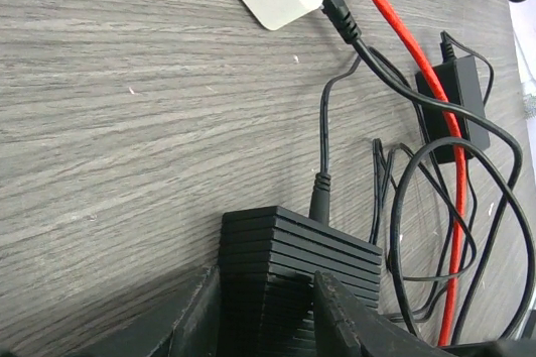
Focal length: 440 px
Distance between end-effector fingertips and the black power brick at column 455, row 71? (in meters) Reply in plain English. About 0.238 meters straight-line.
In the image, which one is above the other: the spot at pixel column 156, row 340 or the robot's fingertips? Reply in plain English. The robot's fingertips appear above the spot at pixel column 156, row 340 in the image.
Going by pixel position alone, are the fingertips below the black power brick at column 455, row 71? Yes.
